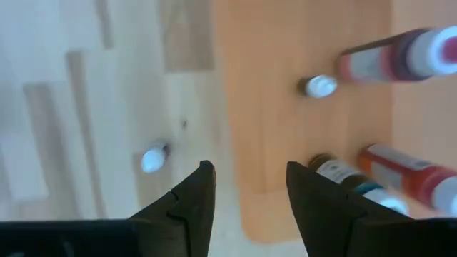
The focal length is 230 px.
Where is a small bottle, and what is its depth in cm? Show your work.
Location: (345, 175)
Edges: (313, 157), (407, 209)
Apparent span = sqrt((407 - 313)^2 + (209 - 157)^2) = 107 px
Actual span: about 9.6 cm
Distance = focal length * actual span / apparent span = 230 * 9.6 / 107 = 20.6 cm
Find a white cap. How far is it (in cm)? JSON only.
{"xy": [380, 195], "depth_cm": 15.7}
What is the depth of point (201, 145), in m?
0.233
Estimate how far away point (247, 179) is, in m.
0.243
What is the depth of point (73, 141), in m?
0.223
